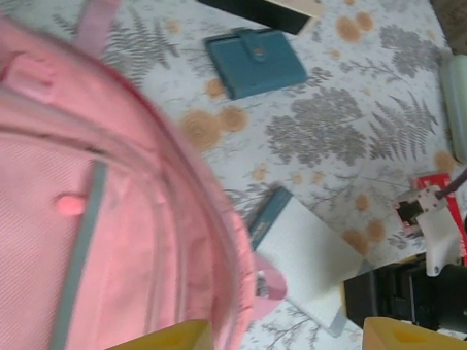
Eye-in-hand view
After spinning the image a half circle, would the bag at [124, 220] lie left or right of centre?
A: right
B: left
A
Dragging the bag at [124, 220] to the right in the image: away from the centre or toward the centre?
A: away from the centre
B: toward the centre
B
